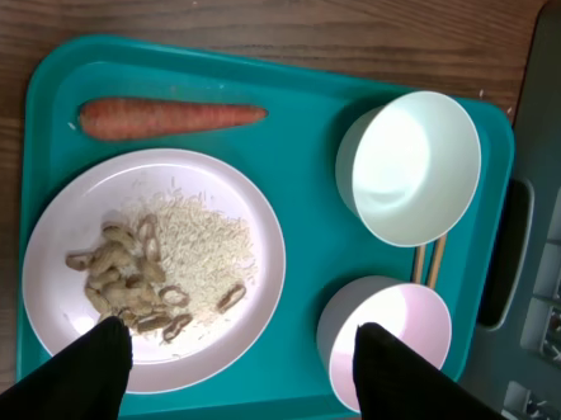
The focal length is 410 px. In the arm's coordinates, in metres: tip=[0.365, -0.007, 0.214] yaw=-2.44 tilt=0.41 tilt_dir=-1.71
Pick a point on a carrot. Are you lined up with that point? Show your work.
Carrot: pixel (117, 119)
Spot straight below the gripper: (150, 186)
Gap right in the picture ≈ -0.020 m
Gap up in the picture ≈ 0.047 m
Picture right, in the arm's axes = (cos(yaw), sin(yaw)) = (cos(-2.44), sin(-2.44)) = (-0.764, -0.645)
Picture up, in the arm's axes = (-sin(yaw), cos(yaw)) = (0.645, -0.764)
Move = gap right × picture right + gap up × picture up = -0.020 × (-0.764, -0.645) + 0.047 × (0.645, -0.764) = (0.046, -0.023) m
New position = tip + move = (0.365, -0.007) + (0.046, -0.023) = (0.411, -0.030) m
Length of the move = √(0.046² + (-0.023)²) = 0.051 m
Lined up (within 0.02 m)? 0.051 ≥ 0.02, so no
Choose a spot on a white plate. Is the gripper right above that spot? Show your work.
White plate: pixel (142, 173)
Spot straight below the gripper: (150, 186)
Gap right in the picture ≈ -0.004 m
Gap up in the picture ≈ 0.010 m
Picture right, in the arm's axes = (cos(yaw), sin(yaw)) = (cos(-2.44), sin(-2.44)) = (-0.764, -0.645)
Picture up, in the arm's axes = (-sin(yaw), cos(yaw)) = (0.645, -0.764)
Move = gap right × picture right + gap up × picture up = -0.004 × (-0.764, -0.645) + 0.010 × (0.645, -0.764) = (0.010, -0.005) m
New position = tip + move = (0.365, -0.007) + (0.010, -0.005) = (0.375, -0.012) m
Length of the move = √(0.010² + (-0.005)²) = 0.011 m
Lined up (within 0.02 m)? 0.011 < 0.02, so yes
